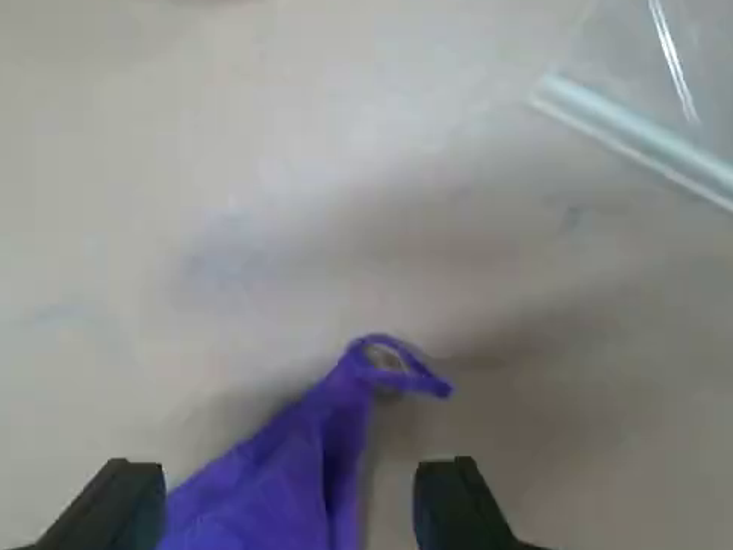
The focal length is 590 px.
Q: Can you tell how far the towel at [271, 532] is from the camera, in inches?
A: It's roughly 9.1 in from the lens.
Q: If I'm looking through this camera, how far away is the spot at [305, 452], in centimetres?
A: The depth is 22.3 cm.
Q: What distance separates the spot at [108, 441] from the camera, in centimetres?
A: 23.7 cm from the camera.
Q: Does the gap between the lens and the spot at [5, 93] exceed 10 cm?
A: Yes.
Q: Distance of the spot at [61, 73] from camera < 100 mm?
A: No.
